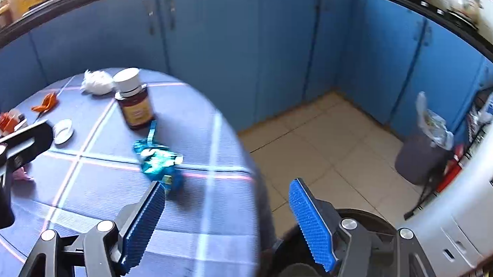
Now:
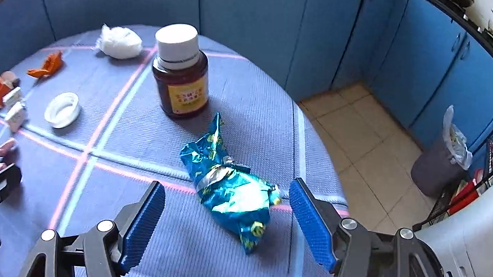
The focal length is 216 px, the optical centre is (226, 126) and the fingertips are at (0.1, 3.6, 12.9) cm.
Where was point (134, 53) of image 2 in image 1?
[108, 90]
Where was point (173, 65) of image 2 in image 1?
[126, 94]
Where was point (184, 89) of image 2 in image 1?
[134, 108]
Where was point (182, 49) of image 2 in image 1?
[129, 84]
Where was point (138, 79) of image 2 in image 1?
[112, 107]
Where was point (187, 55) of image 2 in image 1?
[133, 87]
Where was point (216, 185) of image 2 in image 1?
[148, 159]
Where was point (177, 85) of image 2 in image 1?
[129, 106]
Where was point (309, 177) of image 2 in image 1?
[219, 156]
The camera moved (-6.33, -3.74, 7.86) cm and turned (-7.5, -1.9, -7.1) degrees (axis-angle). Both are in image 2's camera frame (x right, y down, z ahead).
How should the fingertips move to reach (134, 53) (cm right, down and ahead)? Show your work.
Match in image 1: (108, 90)
Lens distortion: too large to triangulate
Depth ≈ 22.8 cm
Right of the camera ≈ -10.9 cm
Down from the camera ≈ -8.6 cm
Offset = (right, down, depth) - fingertips = (-10.9, -8.6, 22.8) - (0.1, 3.6, 12.9) = (-11.0, -12.2, 9.9) cm
Is that point where the fingertips would close? no
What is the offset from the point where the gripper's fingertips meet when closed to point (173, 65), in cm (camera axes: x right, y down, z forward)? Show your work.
Match in image 1: (126, 94)
Lens distortion: too large to triangulate
Depth ≈ 14.3 cm
Right of the camera ≈ -3.7 cm
Down from the camera ≈ -4.2 cm
Offset = (right, down, depth) - fingertips = (-3.7, -4.2, 14.3) - (0.1, 3.6, 12.9) = (-3.8, -7.8, 1.4) cm
Is that point where the fingertips would close? no
